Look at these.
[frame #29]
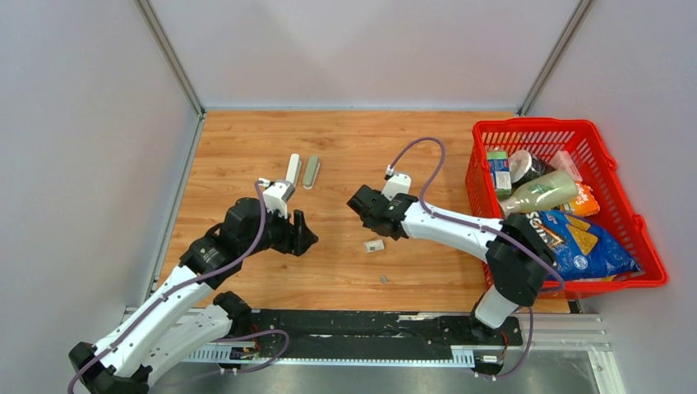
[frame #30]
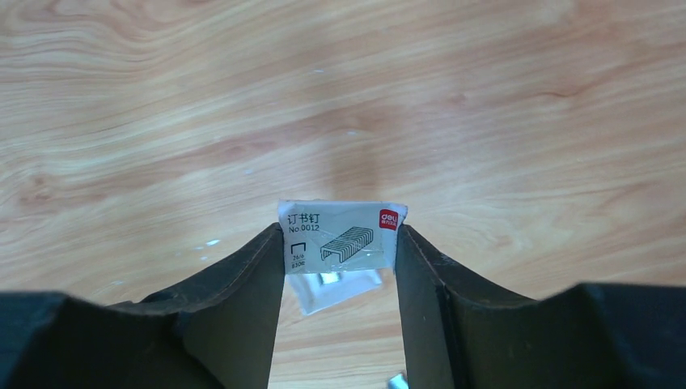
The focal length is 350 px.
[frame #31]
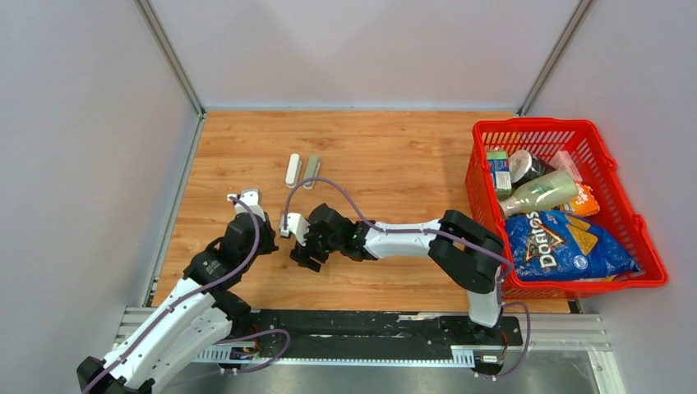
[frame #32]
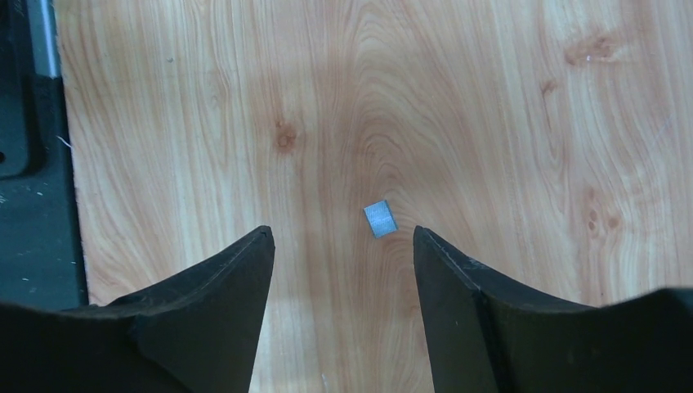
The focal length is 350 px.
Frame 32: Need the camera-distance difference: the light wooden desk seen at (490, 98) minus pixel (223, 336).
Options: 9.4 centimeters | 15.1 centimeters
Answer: 9.4 centimeters
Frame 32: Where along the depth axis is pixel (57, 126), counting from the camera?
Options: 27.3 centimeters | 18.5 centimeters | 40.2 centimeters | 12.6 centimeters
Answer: 18.5 centimeters
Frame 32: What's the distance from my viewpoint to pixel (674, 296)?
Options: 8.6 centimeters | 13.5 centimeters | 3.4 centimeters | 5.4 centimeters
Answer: 3.4 centimeters
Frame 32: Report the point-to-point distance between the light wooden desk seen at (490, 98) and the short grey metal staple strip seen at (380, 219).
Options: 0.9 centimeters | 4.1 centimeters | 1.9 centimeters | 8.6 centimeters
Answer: 8.6 centimeters
